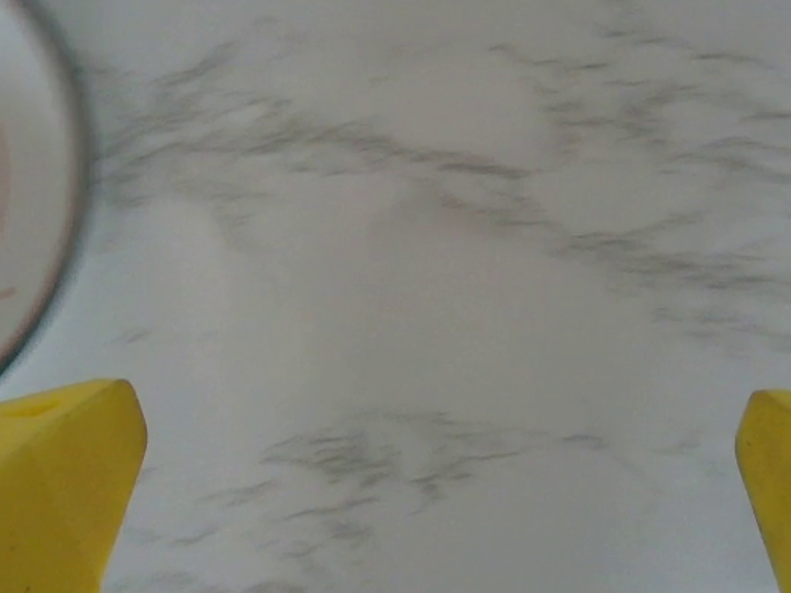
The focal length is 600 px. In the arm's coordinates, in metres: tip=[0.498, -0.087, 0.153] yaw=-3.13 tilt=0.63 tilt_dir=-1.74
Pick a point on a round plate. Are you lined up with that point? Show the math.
Round plate: at (18, 102)
Going straight down, the gripper lands at: (396, 344)
Gap right in the image ≈ -0.145 m
Gap up in the image ≈ 0.089 m
Image right, in the arm's axes = (cos(yaw), sin(yaw)) = (cos(-3.13), sin(-3.13)) = (-1.000, -0.012)
Image up, in the arm's axes = (-sin(yaw), cos(yaw)) = (0.012, -1.000)
Move = gap right · image right + gap up · image up = -0.145 · (-1.000, -0.012) + 0.089 · (0.012, -1.000) = (0.146, -0.087) m
Goal = tip + move = (0.498, -0.087) + (0.146, -0.087) = (0.644, -0.174) m
Distance to move = √(0.146² + (-0.087)²) = 0.170 m
Lined up (within 0.02 m)? 0.170 ≥ 0.02, so no
